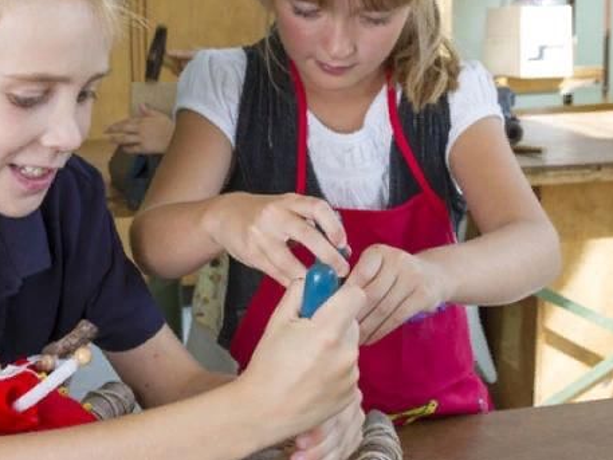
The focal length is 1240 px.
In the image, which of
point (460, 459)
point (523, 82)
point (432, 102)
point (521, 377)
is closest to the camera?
point (460, 459)

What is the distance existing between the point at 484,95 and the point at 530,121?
6.32 ft

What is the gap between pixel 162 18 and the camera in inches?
191

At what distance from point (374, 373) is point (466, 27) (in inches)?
160

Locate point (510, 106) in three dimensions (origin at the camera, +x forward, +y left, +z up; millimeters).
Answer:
(3107, -515, 312)

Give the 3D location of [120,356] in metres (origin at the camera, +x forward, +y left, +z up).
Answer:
(1.47, 0.22, -0.15)

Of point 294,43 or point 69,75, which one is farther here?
point 294,43

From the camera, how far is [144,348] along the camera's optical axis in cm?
145

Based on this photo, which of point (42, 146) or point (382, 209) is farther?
point (382, 209)

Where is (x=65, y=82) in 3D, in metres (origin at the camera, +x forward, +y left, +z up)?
(1.14, 0.22, 0.13)

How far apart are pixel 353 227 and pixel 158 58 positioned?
1088mm

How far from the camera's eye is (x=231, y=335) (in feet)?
6.25

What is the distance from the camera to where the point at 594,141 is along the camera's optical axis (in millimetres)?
3338

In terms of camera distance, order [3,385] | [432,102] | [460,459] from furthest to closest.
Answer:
[432,102], [460,459], [3,385]

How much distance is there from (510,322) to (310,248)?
2324mm

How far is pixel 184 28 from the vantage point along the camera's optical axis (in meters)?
4.87

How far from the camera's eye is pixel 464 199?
185 centimetres

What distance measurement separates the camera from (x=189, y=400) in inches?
40.6

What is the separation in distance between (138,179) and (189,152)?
0.93m

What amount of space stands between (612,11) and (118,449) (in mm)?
5148

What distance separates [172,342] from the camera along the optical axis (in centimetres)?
147

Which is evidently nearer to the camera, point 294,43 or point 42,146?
point 42,146

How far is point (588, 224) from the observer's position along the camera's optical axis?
3384mm
